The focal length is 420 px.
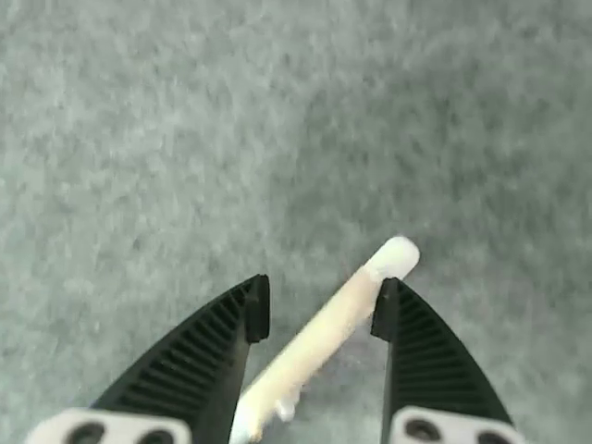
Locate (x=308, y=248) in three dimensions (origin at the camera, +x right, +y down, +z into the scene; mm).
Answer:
(1, 9, 139)

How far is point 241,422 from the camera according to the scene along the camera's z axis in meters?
0.140

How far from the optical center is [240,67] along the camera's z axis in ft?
0.442

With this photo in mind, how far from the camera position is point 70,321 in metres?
0.161

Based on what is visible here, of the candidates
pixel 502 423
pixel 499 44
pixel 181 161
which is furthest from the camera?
pixel 181 161

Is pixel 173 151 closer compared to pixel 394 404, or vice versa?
pixel 394 404

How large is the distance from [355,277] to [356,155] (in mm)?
39

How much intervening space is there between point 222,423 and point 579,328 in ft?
0.353

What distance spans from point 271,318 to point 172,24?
4.07 inches

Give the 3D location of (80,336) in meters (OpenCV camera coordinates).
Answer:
(-0.086, 0.044, 0.161)

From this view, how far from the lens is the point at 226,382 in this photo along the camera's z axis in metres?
0.093

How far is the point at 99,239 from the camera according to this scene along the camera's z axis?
0.503 feet

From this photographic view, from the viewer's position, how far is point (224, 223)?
14.3cm

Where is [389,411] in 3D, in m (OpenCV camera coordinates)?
(0.016, 0.037, 0.082)

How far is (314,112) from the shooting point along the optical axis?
0.434ft

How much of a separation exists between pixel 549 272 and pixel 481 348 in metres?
0.031

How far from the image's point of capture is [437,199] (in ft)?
0.423

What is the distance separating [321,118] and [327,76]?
1.3 centimetres

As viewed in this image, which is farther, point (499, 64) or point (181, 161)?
point (181, 161)

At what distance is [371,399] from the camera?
142 millimetres

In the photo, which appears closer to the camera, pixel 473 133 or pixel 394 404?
pixel 394 404

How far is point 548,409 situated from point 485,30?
0.117 meters

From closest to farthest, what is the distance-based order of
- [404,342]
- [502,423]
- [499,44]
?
[502,423]
[404,342]
[499,44]
